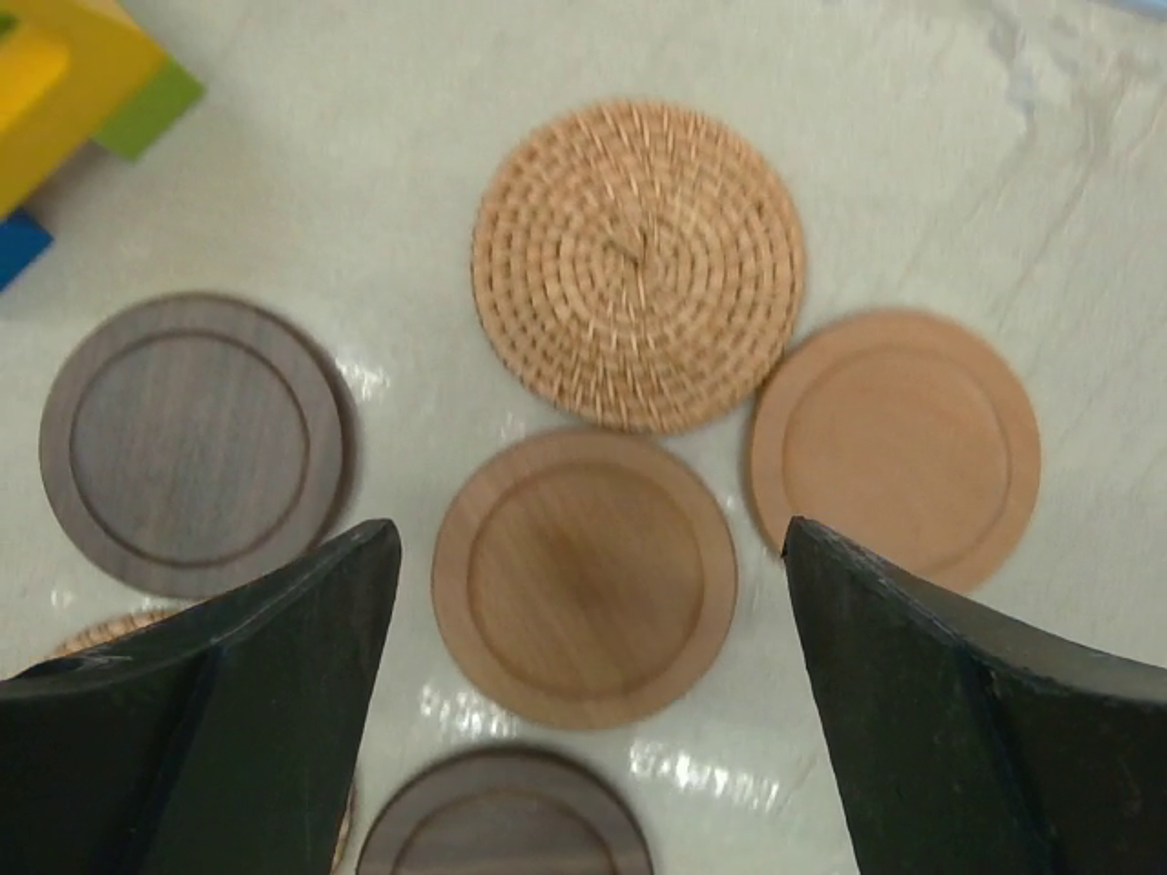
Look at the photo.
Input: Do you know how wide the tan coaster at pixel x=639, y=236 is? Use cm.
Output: ~9.9 cm
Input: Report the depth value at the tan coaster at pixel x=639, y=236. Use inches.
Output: ~8.4 in
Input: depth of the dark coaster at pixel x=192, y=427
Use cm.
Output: ~21.0 cm
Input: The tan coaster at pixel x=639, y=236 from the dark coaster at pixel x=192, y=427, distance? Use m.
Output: ~0.144 m
